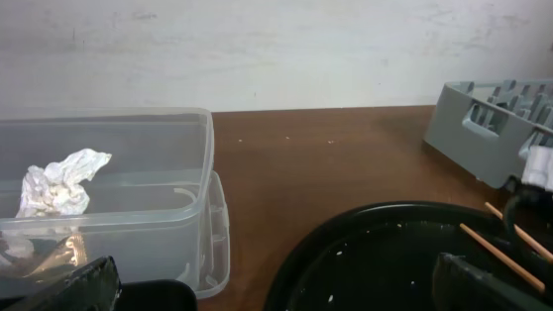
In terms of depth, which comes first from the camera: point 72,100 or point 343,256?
Point 343,256, by the look of it.
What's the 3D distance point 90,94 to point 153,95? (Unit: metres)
I get 0.102 m.
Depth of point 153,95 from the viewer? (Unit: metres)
Somewhere near 0.580 m.
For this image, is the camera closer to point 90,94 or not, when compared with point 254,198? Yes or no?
no
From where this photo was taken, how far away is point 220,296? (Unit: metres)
The camera is 0.278 m from point 220,296.
